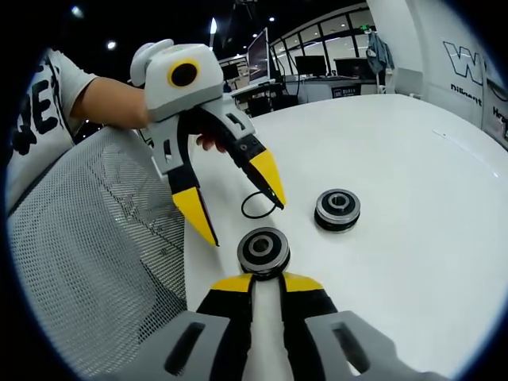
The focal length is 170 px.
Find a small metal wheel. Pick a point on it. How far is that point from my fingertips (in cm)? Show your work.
Where the fingertips would meet: pixel (266, 271), depth ≈ 12.5 cm
Small metal wheel: pixel (263, 249), depth ≈ 12.5 cm
Forward = object depth − fingertip depth = 12.5 − 12.5 = 0.0 cm
Right of the fingertips ≈ -0.2 cm
Down from the fingertips ≈ -1.9 cm
Total distance = √(forward² + right² + down²) = √(0.0² + (-0.2)² + (-1.9)²) = 1.9 cm
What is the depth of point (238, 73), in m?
2.671
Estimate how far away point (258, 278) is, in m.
0.121
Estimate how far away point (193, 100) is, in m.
0.131
